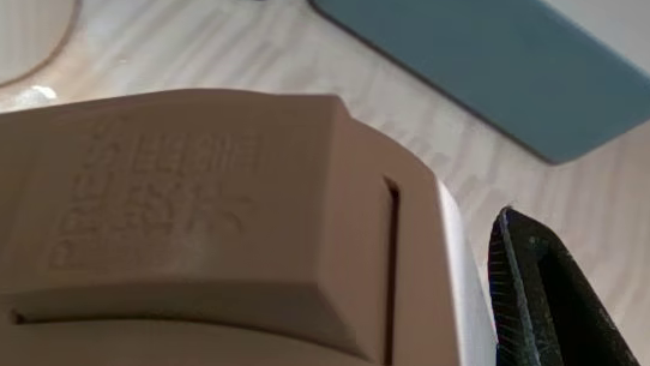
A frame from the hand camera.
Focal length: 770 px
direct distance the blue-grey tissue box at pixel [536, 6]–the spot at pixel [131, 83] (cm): 17.3
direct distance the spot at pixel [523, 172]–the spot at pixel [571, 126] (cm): 3.8
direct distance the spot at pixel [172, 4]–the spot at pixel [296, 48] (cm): 5.9
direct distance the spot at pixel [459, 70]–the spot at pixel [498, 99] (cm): 2.4
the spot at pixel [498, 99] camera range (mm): 372
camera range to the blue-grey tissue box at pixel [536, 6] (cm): 31.4
